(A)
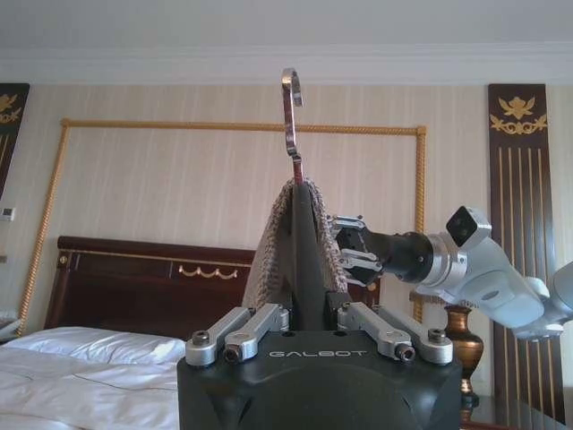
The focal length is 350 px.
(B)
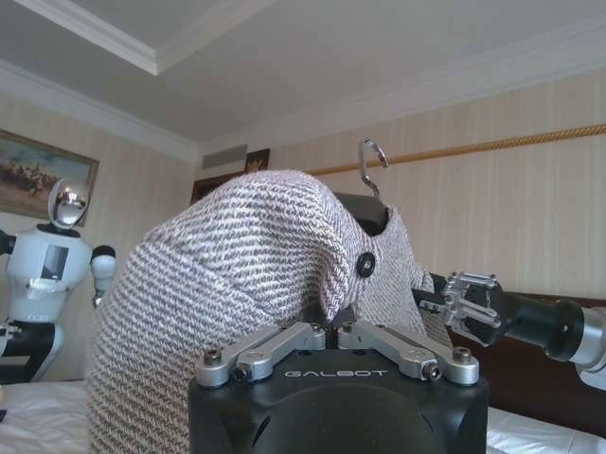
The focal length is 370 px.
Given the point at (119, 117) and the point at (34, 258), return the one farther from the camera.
The point at (119, 117) is deeper.
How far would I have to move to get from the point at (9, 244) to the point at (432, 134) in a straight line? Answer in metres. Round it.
About 2.2 meters apart.
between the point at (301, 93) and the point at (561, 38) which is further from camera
I think the point at (301, 93).
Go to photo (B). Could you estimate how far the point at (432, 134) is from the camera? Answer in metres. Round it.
Around 2.3 meters.
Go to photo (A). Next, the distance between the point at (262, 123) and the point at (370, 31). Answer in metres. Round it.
About 0.8 meters, straight-line.
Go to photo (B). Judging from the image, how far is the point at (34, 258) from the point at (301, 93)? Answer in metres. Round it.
Best guess: 2.0 meters.
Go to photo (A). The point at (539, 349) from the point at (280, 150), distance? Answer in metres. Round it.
That's roughly 1.7 meters.
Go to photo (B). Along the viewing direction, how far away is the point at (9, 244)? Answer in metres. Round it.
1.5 meters.
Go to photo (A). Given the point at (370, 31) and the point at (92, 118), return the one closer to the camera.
The point at (370, 31) is closest.
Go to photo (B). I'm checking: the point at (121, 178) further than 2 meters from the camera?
Yes.
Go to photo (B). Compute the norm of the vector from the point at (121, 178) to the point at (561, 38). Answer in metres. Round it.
About 3.5 meters.
